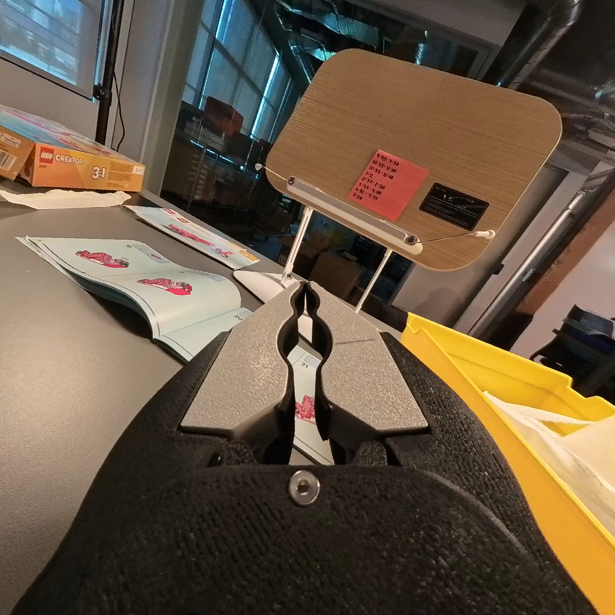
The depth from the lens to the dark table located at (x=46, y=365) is 16.1 centimetres.
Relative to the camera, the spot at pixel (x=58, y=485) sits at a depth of 11.7 centimetres.
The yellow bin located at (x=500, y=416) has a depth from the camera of 13.8 centimetres.
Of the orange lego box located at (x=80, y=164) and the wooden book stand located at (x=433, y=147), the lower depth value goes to the wooden book stand.
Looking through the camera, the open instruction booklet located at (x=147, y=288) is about 24.0 centimetres away.
